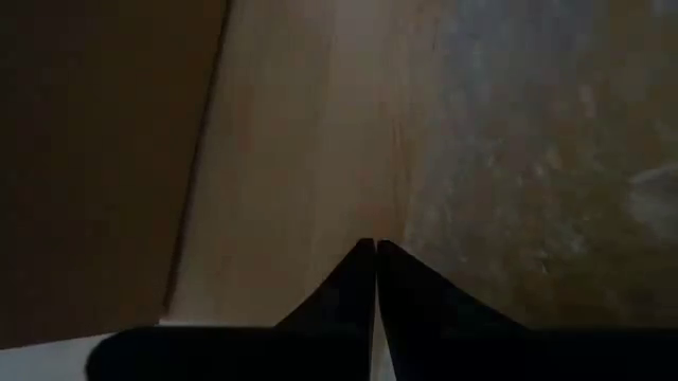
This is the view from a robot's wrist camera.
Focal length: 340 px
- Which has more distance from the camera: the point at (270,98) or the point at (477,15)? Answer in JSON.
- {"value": "point at (270,98)"}
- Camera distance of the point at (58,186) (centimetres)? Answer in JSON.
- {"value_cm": 11.7}
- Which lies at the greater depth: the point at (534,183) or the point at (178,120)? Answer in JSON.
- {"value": "point at (178,120)"}
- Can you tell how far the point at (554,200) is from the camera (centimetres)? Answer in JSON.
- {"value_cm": 11.7}
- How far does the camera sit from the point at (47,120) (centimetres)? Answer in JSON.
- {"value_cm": 11.2}
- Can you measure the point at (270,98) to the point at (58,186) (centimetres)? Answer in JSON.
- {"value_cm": 9.2}
